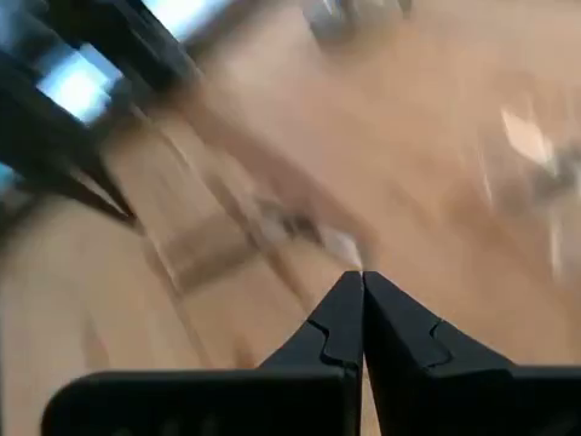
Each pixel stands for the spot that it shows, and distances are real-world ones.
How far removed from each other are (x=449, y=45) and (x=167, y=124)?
36.3 cm

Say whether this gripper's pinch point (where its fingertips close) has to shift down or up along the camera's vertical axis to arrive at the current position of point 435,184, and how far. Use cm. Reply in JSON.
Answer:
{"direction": "up", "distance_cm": 4.6}

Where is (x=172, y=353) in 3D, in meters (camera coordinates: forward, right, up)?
(0.358, -0.103, -0.119)

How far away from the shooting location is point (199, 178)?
0.453 meters

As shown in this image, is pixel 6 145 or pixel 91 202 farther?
pixel 91 202

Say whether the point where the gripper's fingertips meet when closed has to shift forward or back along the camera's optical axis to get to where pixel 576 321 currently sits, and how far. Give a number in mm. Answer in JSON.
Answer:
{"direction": "forward", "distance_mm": 112}

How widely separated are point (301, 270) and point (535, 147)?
20.7 centimetres

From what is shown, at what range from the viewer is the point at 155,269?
41.8 cm

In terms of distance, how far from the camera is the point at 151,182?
0.494 m

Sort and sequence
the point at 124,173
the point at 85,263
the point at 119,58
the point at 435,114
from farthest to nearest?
the point at 119,58
the point at 124,173
the point at 85,263
the point at 435,114

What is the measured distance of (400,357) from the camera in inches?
2.66

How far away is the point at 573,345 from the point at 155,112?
548 mm

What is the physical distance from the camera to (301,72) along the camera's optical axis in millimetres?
455

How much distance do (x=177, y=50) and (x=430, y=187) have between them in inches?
17.74

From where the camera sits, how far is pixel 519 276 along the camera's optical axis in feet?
0.806

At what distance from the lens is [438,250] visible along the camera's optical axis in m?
0.281

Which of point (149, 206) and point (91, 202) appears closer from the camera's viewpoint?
point (91, 202)

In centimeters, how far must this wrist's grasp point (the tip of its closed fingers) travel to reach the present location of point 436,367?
5.1

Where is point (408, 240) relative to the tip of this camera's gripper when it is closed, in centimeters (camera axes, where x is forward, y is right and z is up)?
(18.9, 7.0, 0.1)

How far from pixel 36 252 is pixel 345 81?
0.451 metres

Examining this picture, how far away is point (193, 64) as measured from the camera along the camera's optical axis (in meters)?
0.582

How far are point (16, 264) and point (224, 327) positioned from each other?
371 millimetres

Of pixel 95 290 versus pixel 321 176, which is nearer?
pixel 321 176

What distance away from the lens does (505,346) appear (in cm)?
23.2

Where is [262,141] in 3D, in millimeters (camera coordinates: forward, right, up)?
(431, -29, 83)

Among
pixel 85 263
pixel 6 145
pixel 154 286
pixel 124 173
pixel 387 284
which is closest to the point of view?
pixel 387 284

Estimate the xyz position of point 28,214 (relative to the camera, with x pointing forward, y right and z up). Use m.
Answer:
(0.603, -0.376, 0.004)
